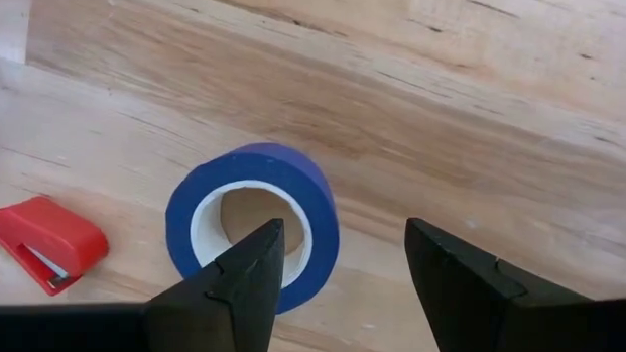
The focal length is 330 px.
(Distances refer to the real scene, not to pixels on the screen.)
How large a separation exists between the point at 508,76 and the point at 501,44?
0.012 m

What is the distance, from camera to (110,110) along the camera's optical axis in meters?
0.137

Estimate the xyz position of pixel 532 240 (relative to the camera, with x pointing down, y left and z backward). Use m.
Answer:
(0.027, -0.093, -0.135)

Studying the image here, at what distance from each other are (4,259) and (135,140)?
0.089 meters

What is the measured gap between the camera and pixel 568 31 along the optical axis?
0.390 feet

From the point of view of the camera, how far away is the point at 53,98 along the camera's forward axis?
0.138 meters

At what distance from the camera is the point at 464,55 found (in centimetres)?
12.3

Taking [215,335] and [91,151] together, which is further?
[91,151]

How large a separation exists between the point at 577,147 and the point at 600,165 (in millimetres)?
12

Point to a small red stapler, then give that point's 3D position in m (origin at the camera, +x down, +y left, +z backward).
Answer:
(42, 243), at (0.027, 0.110, -0.133)

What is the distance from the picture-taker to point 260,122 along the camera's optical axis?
0.133m

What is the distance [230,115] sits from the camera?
13.4 centimetres

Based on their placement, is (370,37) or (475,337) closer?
(475,337)

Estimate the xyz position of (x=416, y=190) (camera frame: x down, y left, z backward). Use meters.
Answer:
(0.006, -0.043, -0.134)

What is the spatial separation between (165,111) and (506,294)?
0.132 metres

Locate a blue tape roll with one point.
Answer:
(254,224)

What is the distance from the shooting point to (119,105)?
136 millimetres

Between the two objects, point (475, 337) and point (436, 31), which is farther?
point (436, 31)

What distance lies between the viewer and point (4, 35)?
13.4cm
